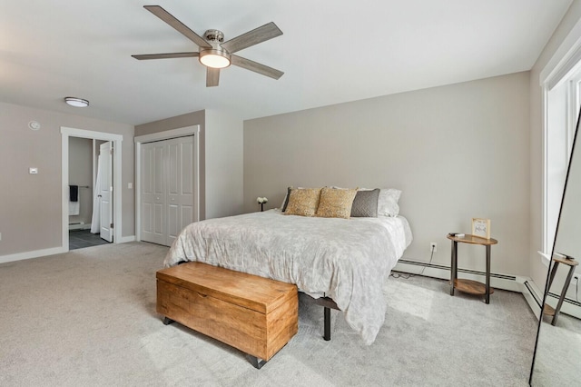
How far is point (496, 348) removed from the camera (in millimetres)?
1805

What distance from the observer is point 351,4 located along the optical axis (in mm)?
1754

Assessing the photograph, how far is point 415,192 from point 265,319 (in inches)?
102

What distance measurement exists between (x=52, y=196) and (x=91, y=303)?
2.83 m

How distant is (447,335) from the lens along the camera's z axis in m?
1.96

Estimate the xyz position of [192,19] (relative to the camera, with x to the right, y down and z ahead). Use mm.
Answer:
(-698, -1243, 1902)

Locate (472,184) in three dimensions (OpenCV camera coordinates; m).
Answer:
(2.06, -0.10, 3.02)

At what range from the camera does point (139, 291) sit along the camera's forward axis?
278 centimetres

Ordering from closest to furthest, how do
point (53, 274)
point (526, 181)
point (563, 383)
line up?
point (563, 383) → point (526, 181) → point (53, 274)

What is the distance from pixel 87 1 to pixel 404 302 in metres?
3.40

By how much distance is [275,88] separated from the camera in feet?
10.9

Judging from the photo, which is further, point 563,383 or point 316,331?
point 316,331

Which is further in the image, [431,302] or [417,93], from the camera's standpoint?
[417,93]

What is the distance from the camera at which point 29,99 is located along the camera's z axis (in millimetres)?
3639

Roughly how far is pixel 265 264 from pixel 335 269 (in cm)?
57

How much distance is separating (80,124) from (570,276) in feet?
20.2

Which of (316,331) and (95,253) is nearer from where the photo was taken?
(316,331)

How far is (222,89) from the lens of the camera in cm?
333

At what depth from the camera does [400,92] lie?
11.2ft

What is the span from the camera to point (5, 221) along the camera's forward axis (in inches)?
151

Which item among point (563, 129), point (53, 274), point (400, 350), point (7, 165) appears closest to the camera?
point (400, 350)

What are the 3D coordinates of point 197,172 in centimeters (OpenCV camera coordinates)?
(-149, -34, 427)

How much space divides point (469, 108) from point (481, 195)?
3.27 ft
